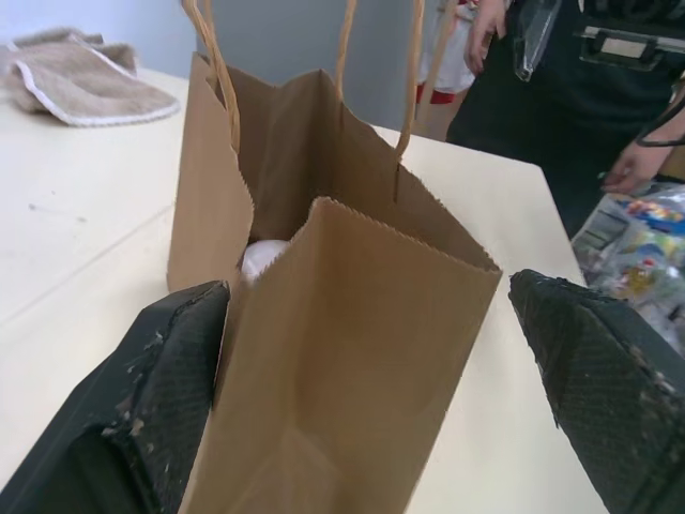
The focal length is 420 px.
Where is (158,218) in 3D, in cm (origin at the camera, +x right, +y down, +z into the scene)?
(-15.6, -3.4, 36.0)

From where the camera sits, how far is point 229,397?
0.289 feet

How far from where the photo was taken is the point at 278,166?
26.9cm

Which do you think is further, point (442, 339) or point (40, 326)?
point (40, 326)

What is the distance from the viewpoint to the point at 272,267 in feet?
0.30

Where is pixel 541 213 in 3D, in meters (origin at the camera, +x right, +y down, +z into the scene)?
(0.250, -0.057, 0.529)

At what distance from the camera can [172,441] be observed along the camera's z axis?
6.5cm

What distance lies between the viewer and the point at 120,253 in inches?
12.41

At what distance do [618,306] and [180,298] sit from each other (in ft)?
0.26

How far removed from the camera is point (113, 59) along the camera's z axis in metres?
0.62

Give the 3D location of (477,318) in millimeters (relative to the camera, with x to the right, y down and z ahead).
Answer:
(38, 17, 117)

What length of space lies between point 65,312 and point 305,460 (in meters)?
0.20

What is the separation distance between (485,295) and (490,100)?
849 millimetres

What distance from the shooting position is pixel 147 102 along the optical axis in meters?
0.55

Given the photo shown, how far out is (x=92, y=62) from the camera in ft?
1.81

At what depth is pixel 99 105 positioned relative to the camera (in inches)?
19.89

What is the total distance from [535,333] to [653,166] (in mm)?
854

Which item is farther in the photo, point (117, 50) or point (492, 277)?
point (117, 50)

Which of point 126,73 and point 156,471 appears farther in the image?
point 126,73

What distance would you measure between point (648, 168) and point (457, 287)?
2.749 ft

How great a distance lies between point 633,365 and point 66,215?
1.270 feet

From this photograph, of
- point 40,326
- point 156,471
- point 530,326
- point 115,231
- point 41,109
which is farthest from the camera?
point 41,109

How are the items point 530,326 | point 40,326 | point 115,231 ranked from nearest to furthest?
point 530,326 < point 40,326 < point 115,231
